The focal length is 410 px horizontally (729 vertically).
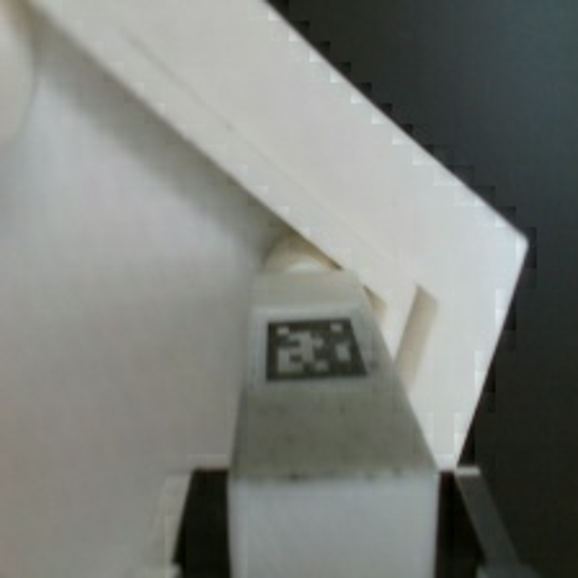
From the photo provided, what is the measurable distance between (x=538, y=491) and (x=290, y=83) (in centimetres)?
13.5

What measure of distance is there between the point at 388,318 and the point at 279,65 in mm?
51

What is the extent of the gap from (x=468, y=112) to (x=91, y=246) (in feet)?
0.427

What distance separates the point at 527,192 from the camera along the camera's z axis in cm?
14.5

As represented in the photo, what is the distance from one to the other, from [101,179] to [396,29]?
0.101 metres

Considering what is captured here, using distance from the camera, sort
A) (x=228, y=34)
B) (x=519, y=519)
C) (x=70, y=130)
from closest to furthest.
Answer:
1. (x=228, y=34)
2. (x=70, y=130)
3. (x=519, y=519)

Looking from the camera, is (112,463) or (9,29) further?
(112,463)

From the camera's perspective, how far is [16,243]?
0.446ft

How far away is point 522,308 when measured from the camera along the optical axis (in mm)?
151

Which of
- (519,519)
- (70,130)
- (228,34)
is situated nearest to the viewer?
(228,34)

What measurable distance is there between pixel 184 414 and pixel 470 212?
10.1cm

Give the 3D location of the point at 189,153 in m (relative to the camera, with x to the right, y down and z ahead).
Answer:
(-0.034, -0.024, 0.133)

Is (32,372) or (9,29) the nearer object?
(9,29)

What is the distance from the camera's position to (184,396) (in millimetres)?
144

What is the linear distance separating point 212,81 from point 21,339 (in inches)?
3.51

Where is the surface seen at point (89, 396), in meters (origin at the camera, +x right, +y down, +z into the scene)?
(-0.072, 0.022, 0.144)

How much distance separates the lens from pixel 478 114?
14.1cm

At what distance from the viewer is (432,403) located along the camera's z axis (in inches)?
4.92

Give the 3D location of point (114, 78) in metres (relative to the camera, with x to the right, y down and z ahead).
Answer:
(-0.056, -0.037, 0.129)

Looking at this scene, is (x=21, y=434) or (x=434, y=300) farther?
(x=21, y=434)

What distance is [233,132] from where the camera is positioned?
110mm

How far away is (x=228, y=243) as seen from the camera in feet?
0.451

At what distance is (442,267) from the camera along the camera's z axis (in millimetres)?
119
